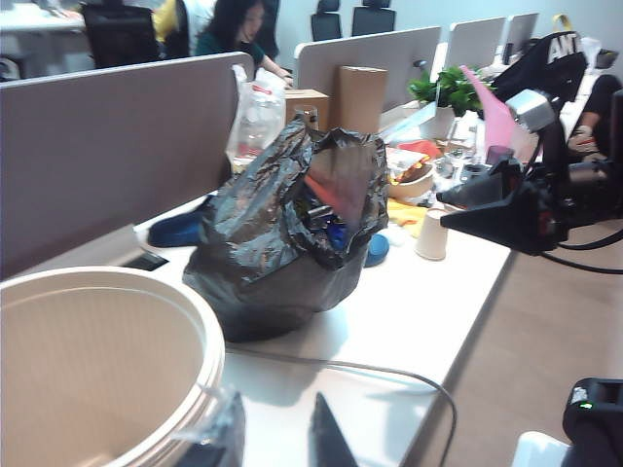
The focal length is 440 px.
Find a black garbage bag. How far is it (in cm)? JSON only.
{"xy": [263, 269], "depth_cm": 56.7}
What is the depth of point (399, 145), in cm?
130.7
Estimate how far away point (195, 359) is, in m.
0.420
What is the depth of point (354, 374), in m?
0.691
